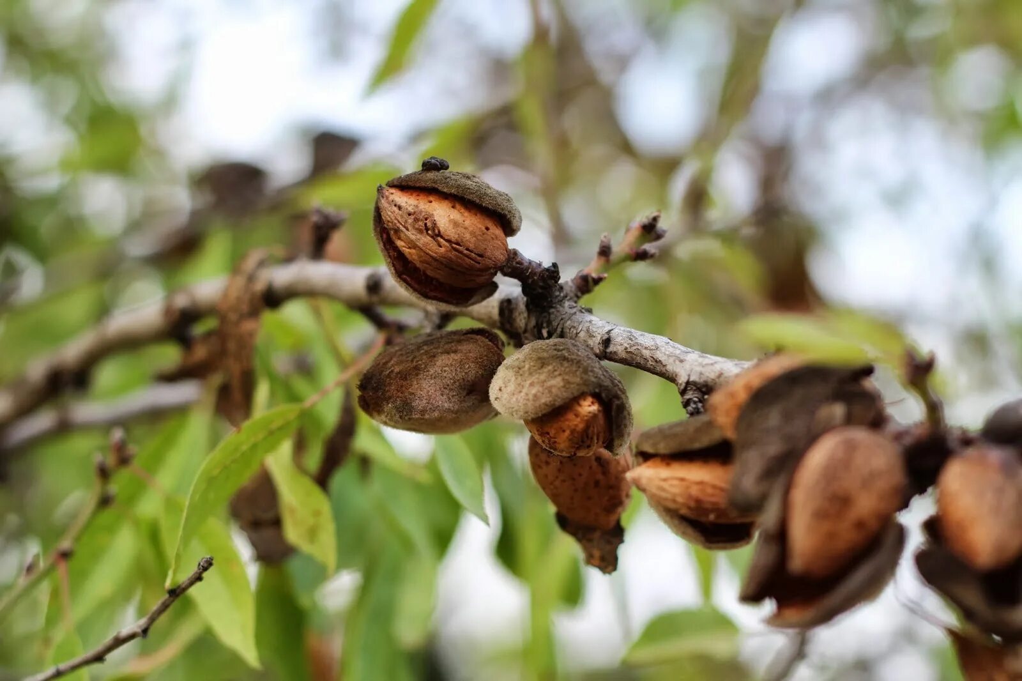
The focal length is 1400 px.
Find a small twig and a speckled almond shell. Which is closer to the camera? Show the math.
Small twig: pixel (130, 630), depth ≈ 37.5 cm
Speckled almond shell: pixel (434, 381), depth ≈ 33.2 cm
Compare the depths: 33.2 < 37.5
Closer to the camera: speckled almond shell
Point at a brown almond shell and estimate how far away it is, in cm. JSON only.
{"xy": [841, 499], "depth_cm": 26.3}
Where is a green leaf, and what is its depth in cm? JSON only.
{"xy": [232, 469], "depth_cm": 38.2}
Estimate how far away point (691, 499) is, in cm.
29.9
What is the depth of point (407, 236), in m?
0.329
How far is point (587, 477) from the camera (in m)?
0.340
